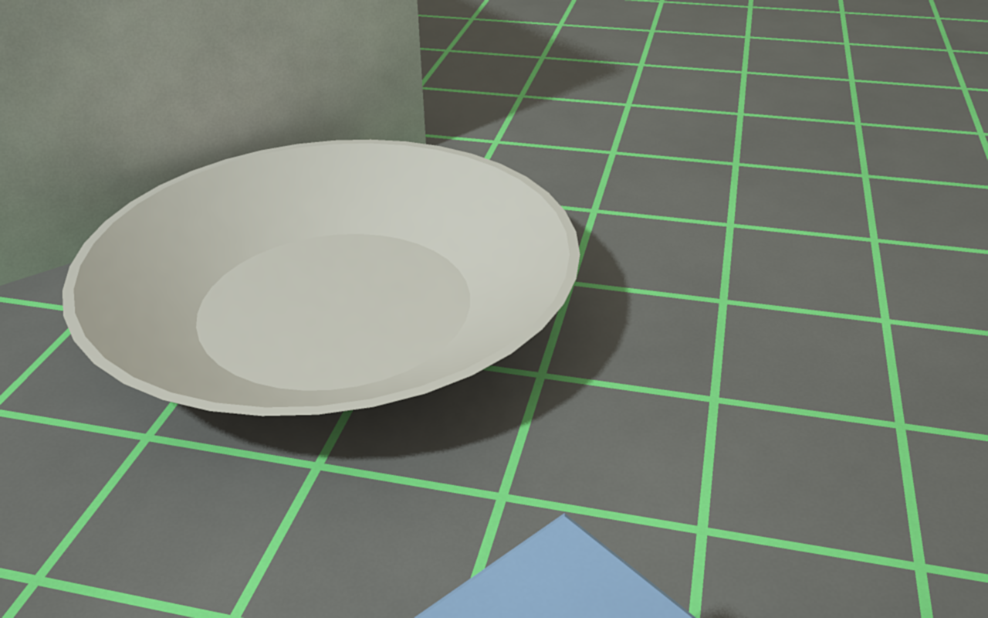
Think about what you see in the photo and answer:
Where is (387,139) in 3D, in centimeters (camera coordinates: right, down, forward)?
(-4.2, -6.7, 38.6)

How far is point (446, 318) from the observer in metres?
0.295

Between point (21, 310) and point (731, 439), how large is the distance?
0.221m

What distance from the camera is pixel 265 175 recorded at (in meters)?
0.342

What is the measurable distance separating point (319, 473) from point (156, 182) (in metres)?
0.143

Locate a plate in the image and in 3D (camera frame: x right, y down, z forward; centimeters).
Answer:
[320,277], at (-5.6, -1.0, 31.5)

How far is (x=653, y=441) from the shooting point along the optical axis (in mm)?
256

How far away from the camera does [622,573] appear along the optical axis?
0.515 ft

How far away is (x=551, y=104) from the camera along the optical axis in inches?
17.09

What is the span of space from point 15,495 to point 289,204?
5.35 inches

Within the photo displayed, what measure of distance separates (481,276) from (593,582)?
0.540 ft

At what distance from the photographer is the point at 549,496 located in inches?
9.46

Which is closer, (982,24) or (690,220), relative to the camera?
(690,220)

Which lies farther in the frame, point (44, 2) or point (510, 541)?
point (44, 2)

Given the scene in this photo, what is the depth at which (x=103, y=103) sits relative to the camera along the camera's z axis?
314 millimetres

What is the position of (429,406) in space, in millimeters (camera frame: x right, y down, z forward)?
(-18, 27, 269)

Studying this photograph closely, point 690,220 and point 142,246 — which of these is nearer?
point 142,246

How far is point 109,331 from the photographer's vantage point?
26.7 cm
